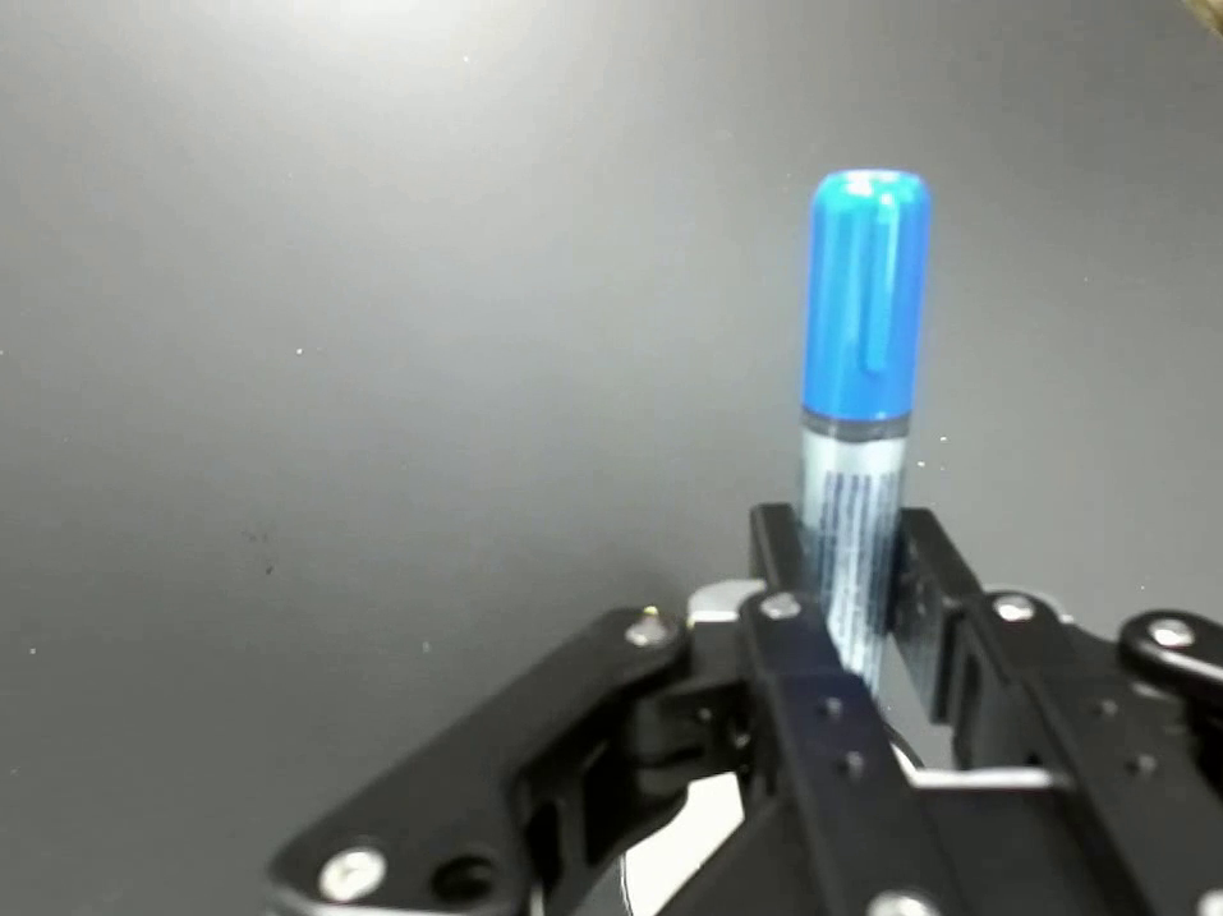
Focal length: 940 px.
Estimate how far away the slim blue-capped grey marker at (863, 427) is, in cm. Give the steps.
Physical size ≈ 1.7 cm
Opposite edges: (801, 425), (907, 430)
Apparent size = √((907 − 801)² + (430 − 425)²) = 106 px
Distance = focal length × physical size ÷ apparent size = 940 × 1.7 ÷ 106 = 15.1 cm
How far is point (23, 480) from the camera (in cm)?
34.8
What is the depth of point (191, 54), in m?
0.36
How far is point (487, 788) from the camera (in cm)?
9.2
